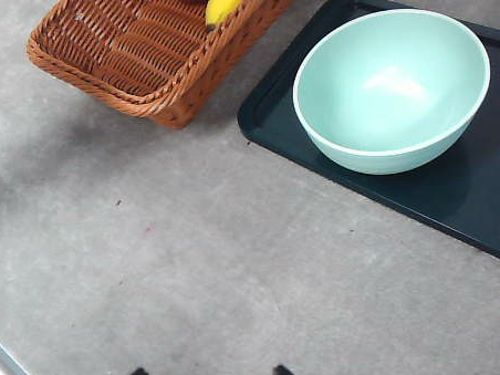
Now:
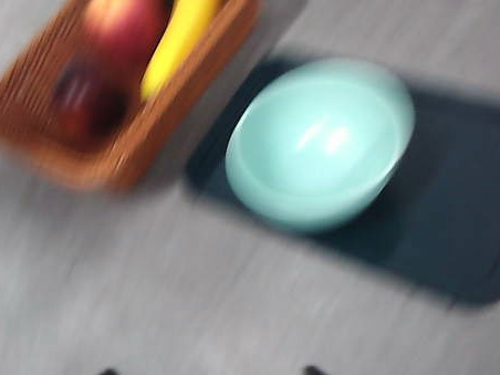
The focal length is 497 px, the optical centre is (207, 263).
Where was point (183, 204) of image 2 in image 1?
[237, 144]
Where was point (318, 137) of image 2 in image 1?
[389, 81]
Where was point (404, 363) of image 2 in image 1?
[460, 321]
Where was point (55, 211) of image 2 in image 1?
[107, 143]
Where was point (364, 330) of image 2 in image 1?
[420, 285]
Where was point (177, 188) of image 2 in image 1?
[233, 128]
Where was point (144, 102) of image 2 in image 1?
[205, 35]
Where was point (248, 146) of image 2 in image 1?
[315, 84]
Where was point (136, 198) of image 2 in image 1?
[190, 135]
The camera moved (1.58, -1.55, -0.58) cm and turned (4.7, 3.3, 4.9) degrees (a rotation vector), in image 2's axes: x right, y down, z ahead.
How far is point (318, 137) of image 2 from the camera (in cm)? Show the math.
In image 1: (389, 81)
Lens distortion: small
Without the rotation = (389, 81) rotated by (-4.7, -3.3, -4.9) degrees = (339, 116)
Parallax in x = 339 - 318 = 21 px
Pixels from centre = 339 - 207 = 132 px
Depth = (focal length * move right - pixels from centre * move ahead) / parallax = (497 * 1.58 - 132 * (-0.58)) / 21 = (785.26 - (-76.56)) / 21 = 861.82 / 21 = 41.0 cm
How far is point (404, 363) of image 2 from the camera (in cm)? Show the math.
In image 1: (460, 321)
Lens distortion: small
Without the rotation = (460, 321) rotated by (-4.7, -3.3, -4.9) degrees = (433, 340)
Parallax in x = 433 - 404 = 29 px
Pixels from centre = 433 - 207 = 226 px
Depth = (focal length * move right - pixels from centre * move ahead) / parallax = (497 * 1.58 - 226 * (-0.58)) / 29 = (785.26 - (-131.08)) / 29 = 916.34 / 29 = 31.6 cm
